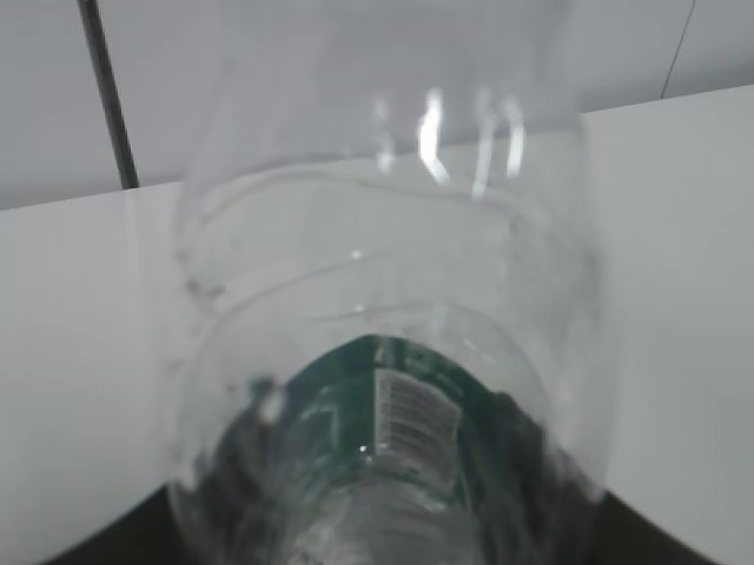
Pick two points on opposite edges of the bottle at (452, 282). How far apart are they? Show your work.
Actual size ≈ 18.2 cm
Endpoints: (185, 282), (603, 282)
Size in the image = 603 - 185 = 418 px
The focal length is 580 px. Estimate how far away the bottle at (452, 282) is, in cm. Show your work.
Depth = focal length · actual size / size in the image = 580 · 18.2 / 418 = 25.3 cm
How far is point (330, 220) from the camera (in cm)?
28.5
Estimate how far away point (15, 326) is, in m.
0.219
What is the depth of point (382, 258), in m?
0.266
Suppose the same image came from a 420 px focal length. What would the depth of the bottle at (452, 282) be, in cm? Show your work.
Depth = focal length · actual size / size in the image = 420 · 18.2 / 418 = 18.3 cm
